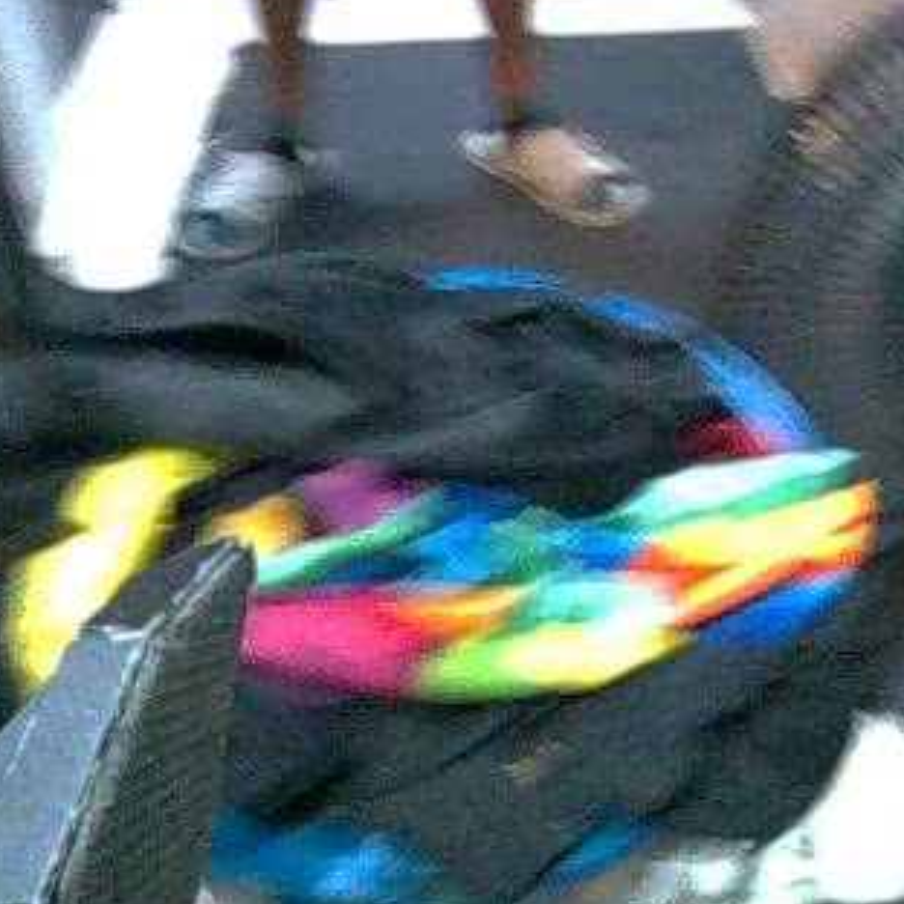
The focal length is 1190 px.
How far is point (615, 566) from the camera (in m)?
0.399
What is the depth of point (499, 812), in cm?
33.7
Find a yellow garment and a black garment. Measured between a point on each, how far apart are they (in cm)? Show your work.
Yellow garment: pixel (117, 502), depth ≈ 39.3 cm
Black garment: pixel (291, 360), depth ≈ 42.7 cm
Offset in the image plane ≈ 7.2 cm
Depth offset = 42.7 − 39.3 = 3.4 cm
Straight-line distance = √(offset in the image plane² + depth offset²) = √(7.2² + 3.4²) = 8.0 cm
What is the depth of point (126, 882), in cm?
8.0
